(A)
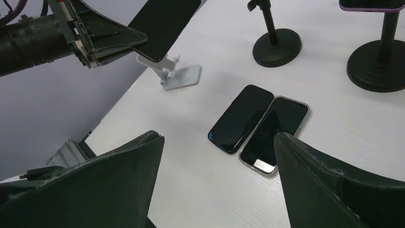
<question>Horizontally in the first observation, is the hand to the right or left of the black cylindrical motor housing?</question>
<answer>right</answer>
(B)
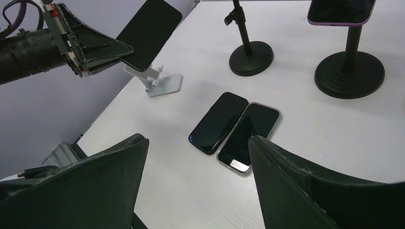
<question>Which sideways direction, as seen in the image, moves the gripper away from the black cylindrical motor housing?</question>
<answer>right</answer>
